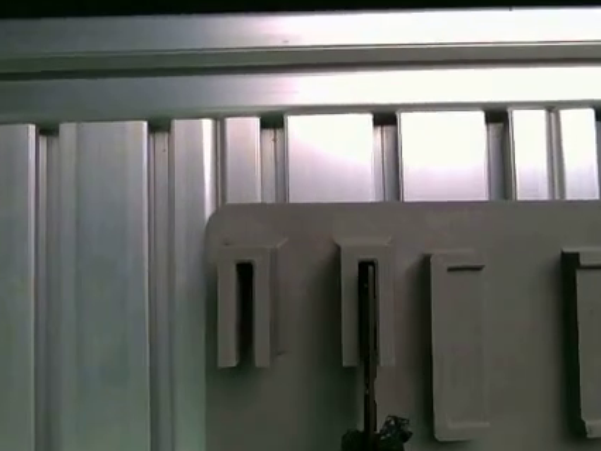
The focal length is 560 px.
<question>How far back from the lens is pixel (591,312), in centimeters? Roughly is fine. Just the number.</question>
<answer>17</answer>
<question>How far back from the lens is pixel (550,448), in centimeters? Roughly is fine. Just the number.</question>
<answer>18</answer>
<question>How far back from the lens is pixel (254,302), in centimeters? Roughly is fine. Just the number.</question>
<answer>16</answer>
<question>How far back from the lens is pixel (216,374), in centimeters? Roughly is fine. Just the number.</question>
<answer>19</answer>
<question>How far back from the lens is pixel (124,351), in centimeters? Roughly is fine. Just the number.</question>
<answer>19</answer>
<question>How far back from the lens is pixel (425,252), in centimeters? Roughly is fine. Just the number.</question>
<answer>18</answer>
